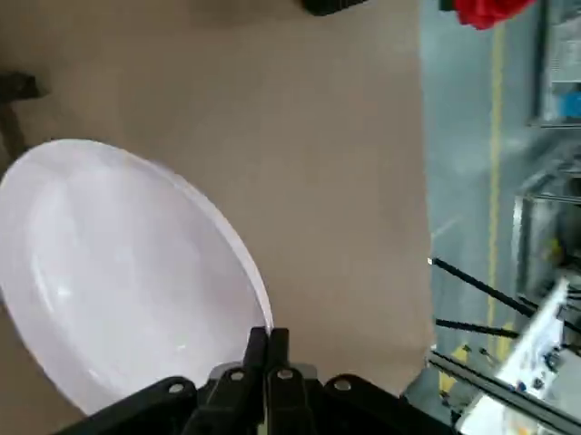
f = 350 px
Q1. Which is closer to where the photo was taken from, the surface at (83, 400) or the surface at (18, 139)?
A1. The surface at (83, 400).

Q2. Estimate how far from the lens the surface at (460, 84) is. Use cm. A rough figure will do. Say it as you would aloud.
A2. Two hundred twenty-six centimetres.

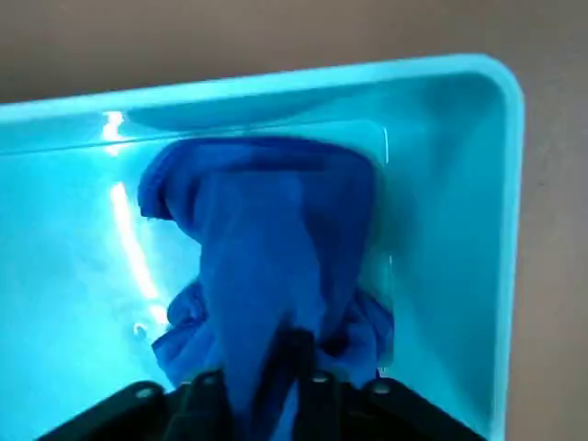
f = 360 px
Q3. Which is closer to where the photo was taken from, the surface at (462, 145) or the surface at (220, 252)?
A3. The surface at (462, 145).

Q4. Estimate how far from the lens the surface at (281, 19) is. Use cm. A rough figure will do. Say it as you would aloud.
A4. Seventeen centimetres.

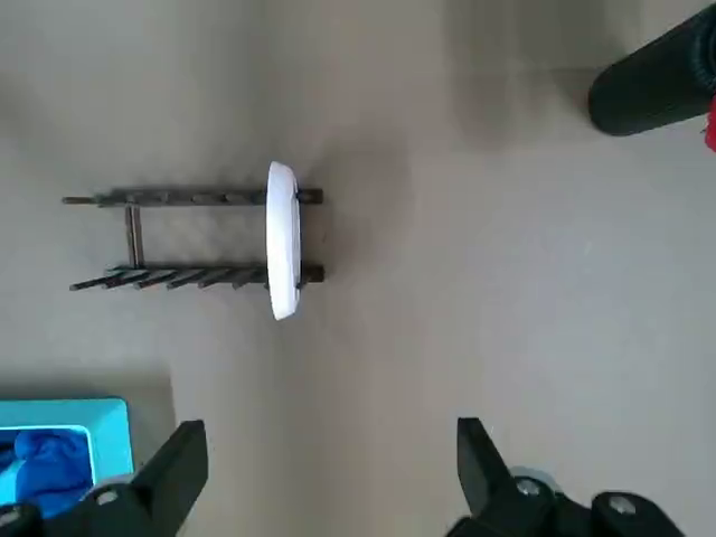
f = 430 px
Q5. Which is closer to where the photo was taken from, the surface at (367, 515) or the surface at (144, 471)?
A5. The surface at (144, 471).

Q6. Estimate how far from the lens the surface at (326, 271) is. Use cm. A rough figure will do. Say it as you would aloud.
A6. Sixty-one centimetres.

